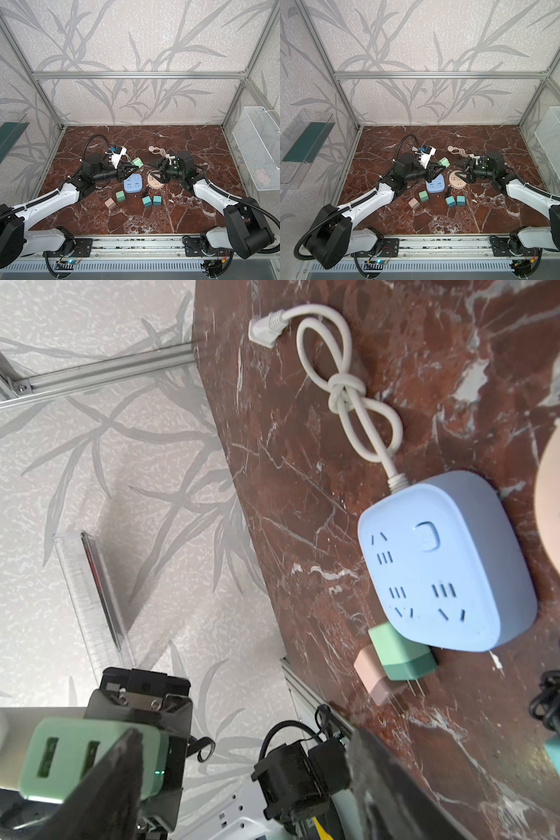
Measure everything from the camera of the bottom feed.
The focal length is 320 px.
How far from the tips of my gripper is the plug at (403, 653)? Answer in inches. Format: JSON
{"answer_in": 8.2}
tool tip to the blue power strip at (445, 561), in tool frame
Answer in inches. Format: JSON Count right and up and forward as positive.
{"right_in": 4.6, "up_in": 0.3, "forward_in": 3.8}
